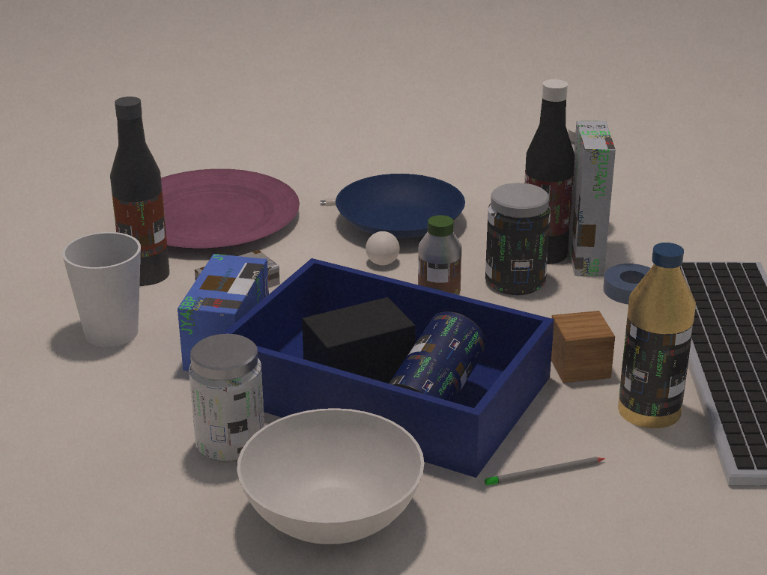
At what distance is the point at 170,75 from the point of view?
226.8cm

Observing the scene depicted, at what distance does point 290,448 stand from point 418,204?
0.61m

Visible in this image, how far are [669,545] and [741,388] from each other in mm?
259

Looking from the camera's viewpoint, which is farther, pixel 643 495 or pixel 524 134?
pixel 524 134

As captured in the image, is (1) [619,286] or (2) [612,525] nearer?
(2) [612,525]

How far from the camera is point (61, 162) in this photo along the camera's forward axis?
1.96 m

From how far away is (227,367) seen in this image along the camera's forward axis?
1278 mm

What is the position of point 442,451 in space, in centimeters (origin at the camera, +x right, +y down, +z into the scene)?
(5.8, 16.2, 131.6)

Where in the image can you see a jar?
[517,239]

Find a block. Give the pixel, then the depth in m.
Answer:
(582,347), 1.436 m

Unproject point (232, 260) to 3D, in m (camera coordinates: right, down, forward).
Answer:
(-0.173, -0.031, 1.529)

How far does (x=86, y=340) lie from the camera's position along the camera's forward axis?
60.38 inches

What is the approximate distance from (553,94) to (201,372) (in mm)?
579

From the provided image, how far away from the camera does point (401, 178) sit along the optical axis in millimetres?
1844

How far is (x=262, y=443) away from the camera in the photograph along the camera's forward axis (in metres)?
1.28

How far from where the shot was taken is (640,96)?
7.167 ft

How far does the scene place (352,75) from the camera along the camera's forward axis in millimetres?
2267

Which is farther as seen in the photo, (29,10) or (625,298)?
(29,10)

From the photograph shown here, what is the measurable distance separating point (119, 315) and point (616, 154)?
83.7cm
